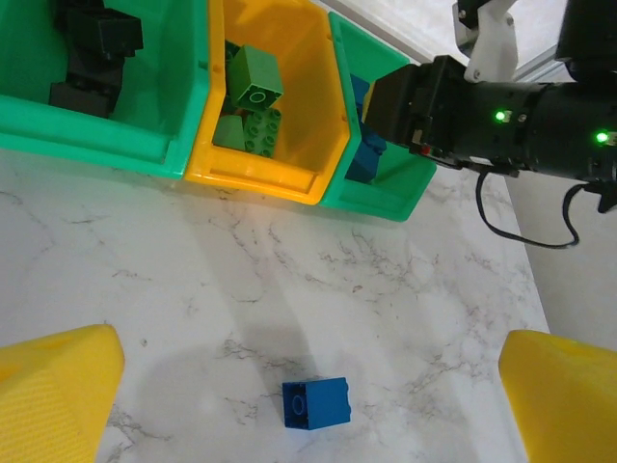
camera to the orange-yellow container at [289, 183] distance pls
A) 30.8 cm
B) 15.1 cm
A)
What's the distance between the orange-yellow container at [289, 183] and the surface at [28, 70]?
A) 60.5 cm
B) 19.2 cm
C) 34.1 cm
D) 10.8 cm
B)
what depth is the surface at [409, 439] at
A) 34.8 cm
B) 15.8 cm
A)
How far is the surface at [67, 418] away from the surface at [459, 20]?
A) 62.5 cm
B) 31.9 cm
B)
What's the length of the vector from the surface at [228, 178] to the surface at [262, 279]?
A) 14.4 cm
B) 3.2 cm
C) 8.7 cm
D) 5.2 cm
C)
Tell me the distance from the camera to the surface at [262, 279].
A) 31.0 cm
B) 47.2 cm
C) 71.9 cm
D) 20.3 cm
A)
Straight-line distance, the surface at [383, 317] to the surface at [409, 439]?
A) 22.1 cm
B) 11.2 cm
B)
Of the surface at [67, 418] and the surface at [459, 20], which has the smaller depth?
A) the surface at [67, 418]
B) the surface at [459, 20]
A)
